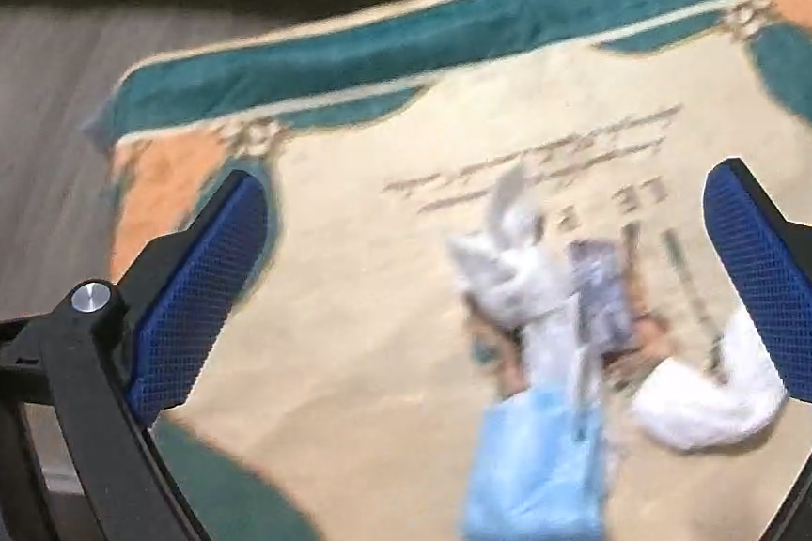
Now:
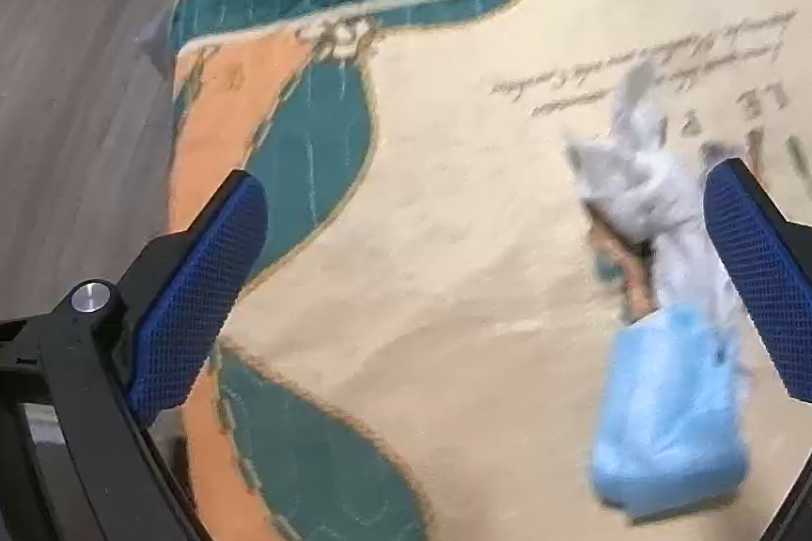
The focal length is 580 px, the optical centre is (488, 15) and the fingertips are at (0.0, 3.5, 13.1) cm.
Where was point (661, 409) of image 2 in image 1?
[522, 478]
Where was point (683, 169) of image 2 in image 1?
[548, 267]
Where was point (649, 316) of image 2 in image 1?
[517, 396]
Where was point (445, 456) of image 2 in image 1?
[344, 507]
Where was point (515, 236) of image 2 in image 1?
[402, 321]
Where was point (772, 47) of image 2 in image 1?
[654, 142]
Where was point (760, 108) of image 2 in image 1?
[637, 202]
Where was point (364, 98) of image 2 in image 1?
[273, 194]
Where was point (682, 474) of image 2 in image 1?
[543, 535]
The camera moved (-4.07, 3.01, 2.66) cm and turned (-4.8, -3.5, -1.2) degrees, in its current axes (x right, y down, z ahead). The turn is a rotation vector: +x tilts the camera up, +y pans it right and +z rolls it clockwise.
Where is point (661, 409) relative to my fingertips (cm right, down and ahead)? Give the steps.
In image 1: (522, 478)
Lens distortion: too large to triangulate
Depth ≈ 16.4 cm
Right of the camera ≈ 6.1 cm
Down from the camera ≈ 14.0 cm
From the fingertips = (right, down, depth) − fingertips = (6.1, 14.0, 16.4) − (0.0, 3.5, 13.1) = (6.1, 10.5, 3.3) cm
Between the fingers? no
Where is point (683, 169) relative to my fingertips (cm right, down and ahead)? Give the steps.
In image 1: (548, 267)
Lens distortion: too large to triangulate
Depth ≈ 22.6 cm
Right of the camera ≈ 8.1 cm
Down from the camera ≈ 6.4 cm
From the fingertips = (right, down, depth) − fingertips = (8.1, 6.4, 22.6) − (0.0, 3.5, 13.1) = (8.1, 2.9, 9.5) cm
Between the fingers? no
